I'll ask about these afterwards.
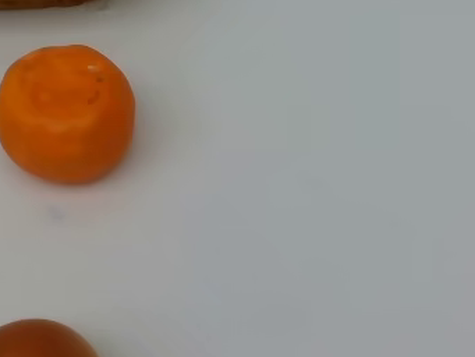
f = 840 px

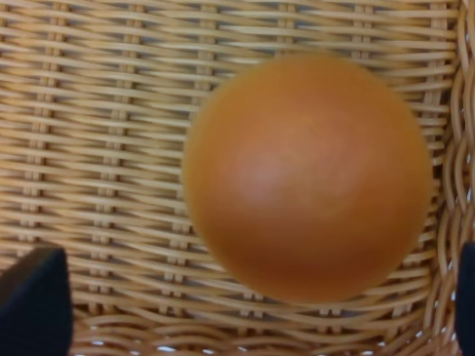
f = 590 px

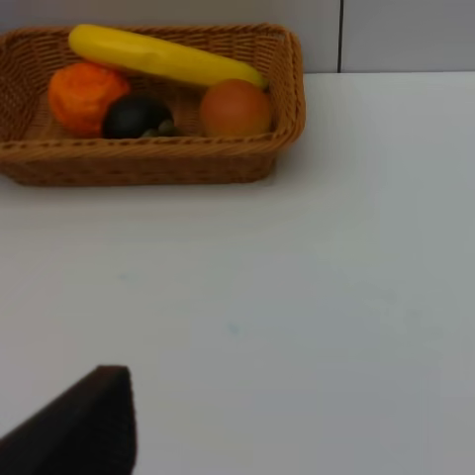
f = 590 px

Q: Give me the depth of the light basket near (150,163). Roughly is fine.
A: 50 centimeters.
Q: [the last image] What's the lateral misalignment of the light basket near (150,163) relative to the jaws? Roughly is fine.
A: 14 centimeters left.
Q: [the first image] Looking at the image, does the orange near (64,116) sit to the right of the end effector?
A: No.
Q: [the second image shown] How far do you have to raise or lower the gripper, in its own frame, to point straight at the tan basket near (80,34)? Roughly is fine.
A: 3 centimeters up.
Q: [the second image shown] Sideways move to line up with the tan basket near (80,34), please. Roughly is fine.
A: 6 centimeters left.
